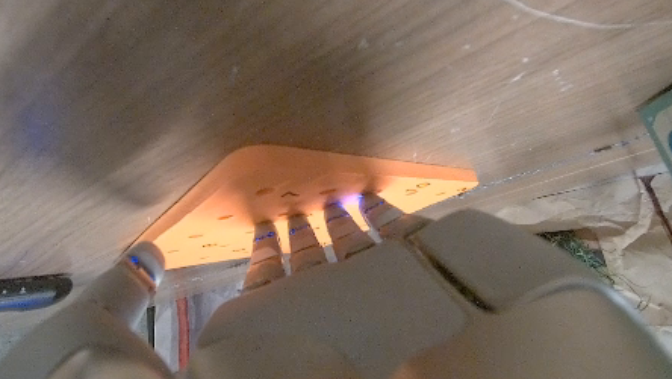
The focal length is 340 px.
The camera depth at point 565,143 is 24 centimetres.
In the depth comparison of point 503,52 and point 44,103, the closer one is point 44,103.
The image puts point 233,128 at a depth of 11 centimetres.
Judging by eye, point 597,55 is 13 centimetres from the camera.
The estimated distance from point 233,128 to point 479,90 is 9 centimetres.
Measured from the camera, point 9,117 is 8 centimetres away.
